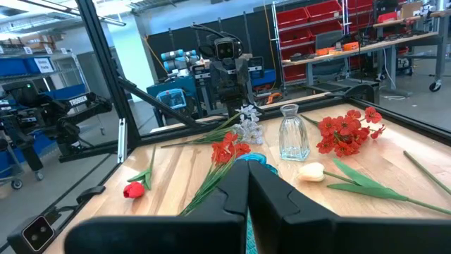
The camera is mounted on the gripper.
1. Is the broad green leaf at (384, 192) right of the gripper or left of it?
right
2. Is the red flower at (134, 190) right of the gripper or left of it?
left
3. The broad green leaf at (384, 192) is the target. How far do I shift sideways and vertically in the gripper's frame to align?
right by 213 millimeters, then down by 143 millimeters
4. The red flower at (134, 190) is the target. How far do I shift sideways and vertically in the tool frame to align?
left by 198 millimeters, then down by 222 millimeters
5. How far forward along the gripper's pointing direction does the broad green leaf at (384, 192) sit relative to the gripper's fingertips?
175 millimeters
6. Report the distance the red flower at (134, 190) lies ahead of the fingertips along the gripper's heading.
289 millimeters
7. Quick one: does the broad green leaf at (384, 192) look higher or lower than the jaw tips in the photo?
lower
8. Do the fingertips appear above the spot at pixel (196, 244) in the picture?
yes
